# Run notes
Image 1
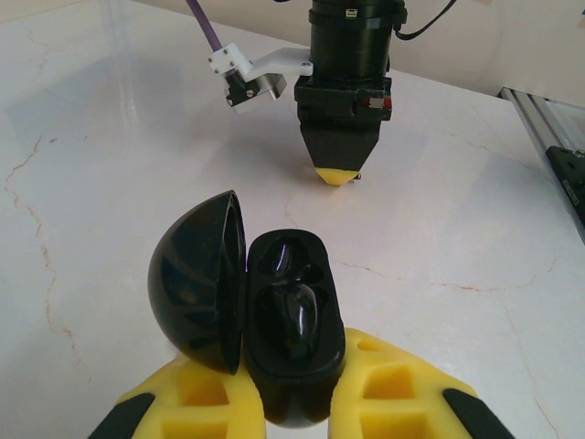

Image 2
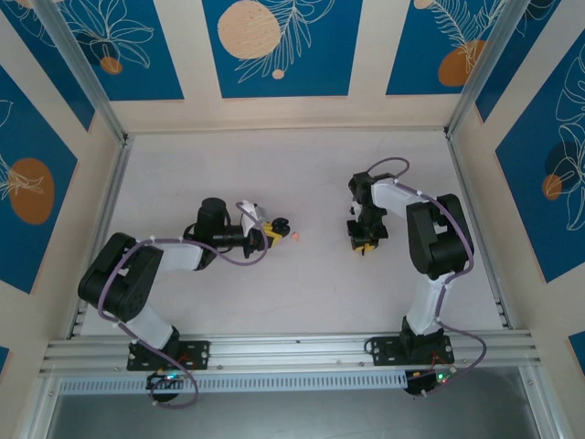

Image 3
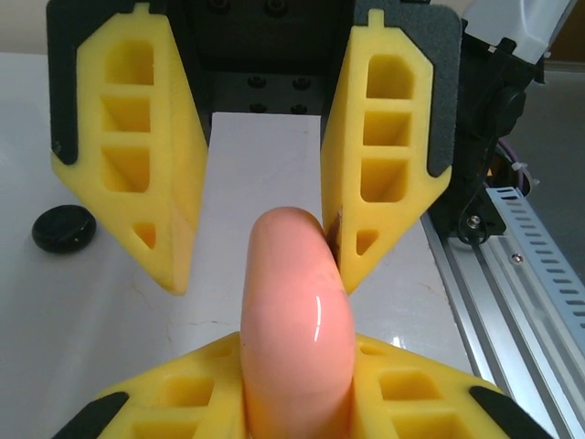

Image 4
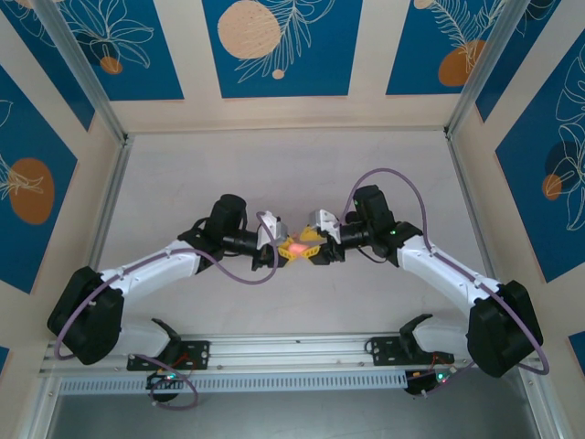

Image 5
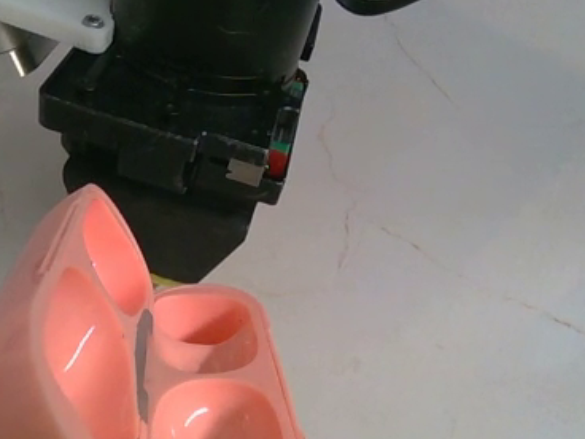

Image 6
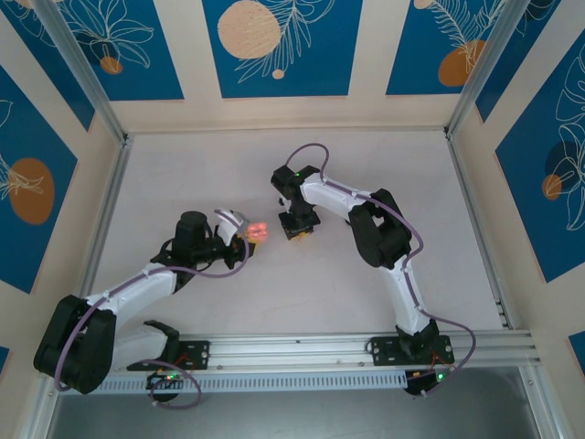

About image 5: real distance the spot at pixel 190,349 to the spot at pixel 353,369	172 millimeters
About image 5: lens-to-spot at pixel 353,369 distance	251 millimeters
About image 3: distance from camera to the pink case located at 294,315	60 millimeters
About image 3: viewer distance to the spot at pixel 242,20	102 millimeters
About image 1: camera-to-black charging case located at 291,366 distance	67 millimeters
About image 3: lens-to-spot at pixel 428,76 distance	82 millimeters
